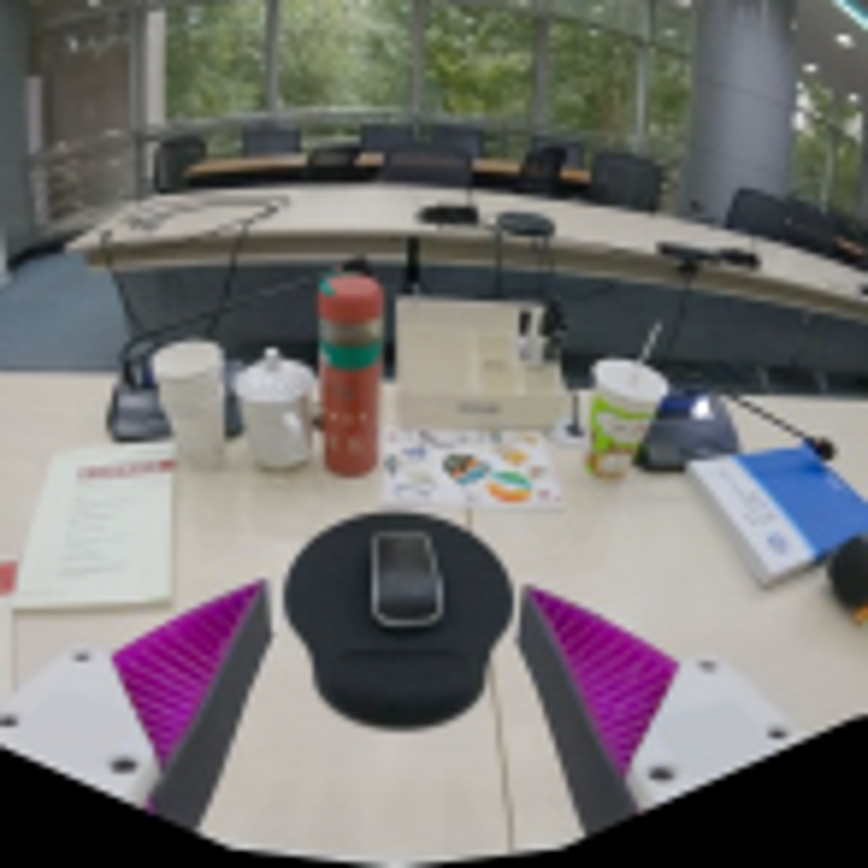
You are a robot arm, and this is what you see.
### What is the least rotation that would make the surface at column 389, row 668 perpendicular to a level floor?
82°.

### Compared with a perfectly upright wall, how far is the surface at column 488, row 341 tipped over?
57°.

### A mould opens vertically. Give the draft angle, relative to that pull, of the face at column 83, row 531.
89°.

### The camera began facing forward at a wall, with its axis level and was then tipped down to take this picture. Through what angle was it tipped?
36°.

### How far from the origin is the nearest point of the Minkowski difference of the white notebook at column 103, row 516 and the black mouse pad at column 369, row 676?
0.11 m.

